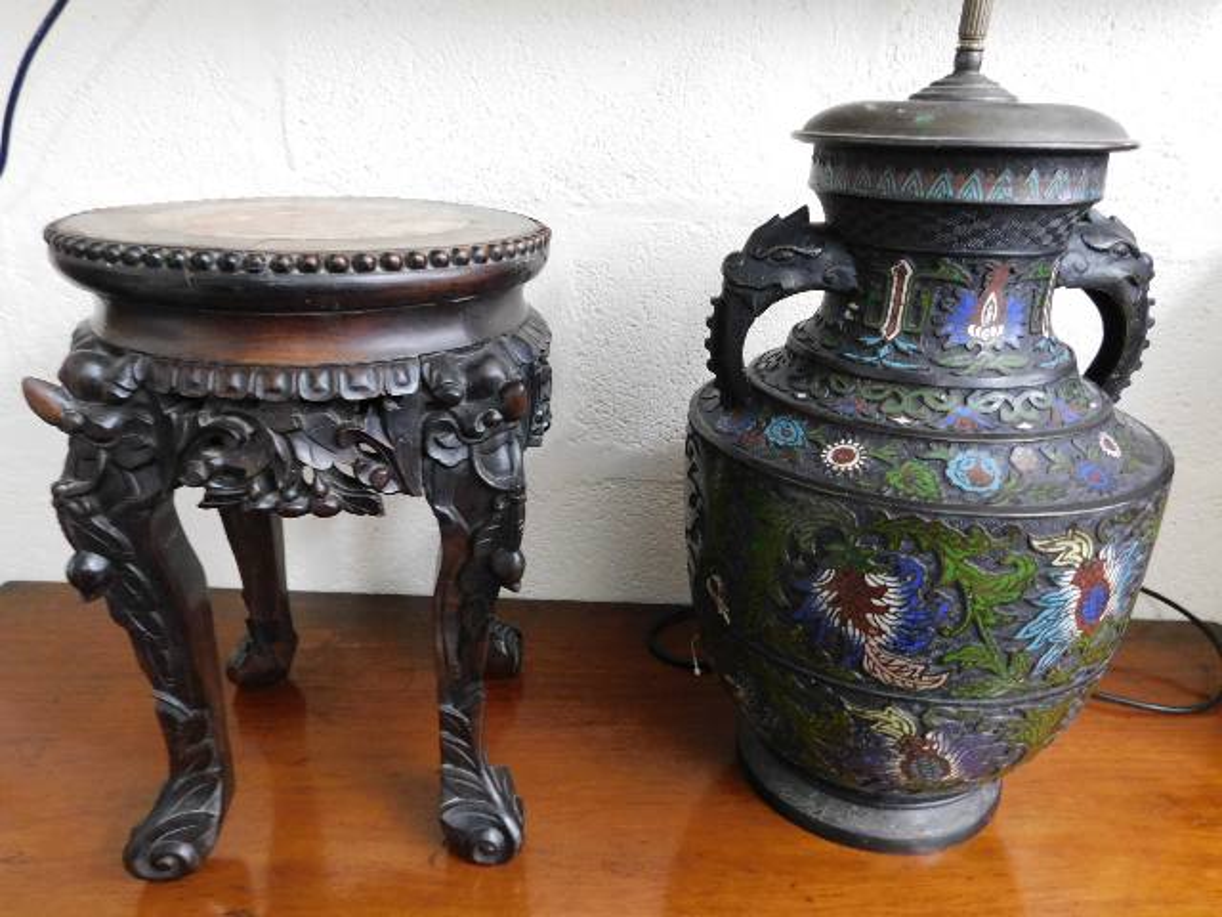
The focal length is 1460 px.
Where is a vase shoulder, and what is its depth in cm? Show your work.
Pixel: (942, 444)
Endpoints: (694, 425), (1171, 463)
Span in the image = sqrt((1171 - 694)^2 + (463 - 425)^2) = 479 px
Real span: about 29.1 cm
Depth = focal length * real span / span in the image = 1460 * 29.1 / 479 = 88.7 cm
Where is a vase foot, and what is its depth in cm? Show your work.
Pixel: (863, 810)
Endpoints: (747, 778), (974, 833)
Span in the image = sqrt((974 - 747)^2 + (833 - 778)^2) = 234 px
Real span: about 16.5 cm
Depth = focal length * real span / span in the image = 1460 * 16.5 / 234 = 102.9 cm
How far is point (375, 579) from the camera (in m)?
1.344
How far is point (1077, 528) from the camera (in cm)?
86.5
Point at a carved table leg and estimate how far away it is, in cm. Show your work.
Pixel: (144, 591)
Endpoints: (90, 350), (197, 866)
Span in the image = sqrt((197 - 90)^2 + (866 - 350)^2) = 527 px
Real span: about 32.4 cm
Depth = focal length * real span / span in the image = 1460 * 32.4 / 527 = 89.8 cm
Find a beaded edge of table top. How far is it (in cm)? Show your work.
Pixel: (296, 251)
Endpoints: (48, 243), (548, 239)
Span in the image = sqrt((548 - 48)^2 + (243 - 239)^2) = 500 px
Real span: about 28.1 cm
Depth = focal length * real span / span in the image = 1460 * 28.1 / 500 = 82.1 cm
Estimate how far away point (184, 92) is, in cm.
116.6
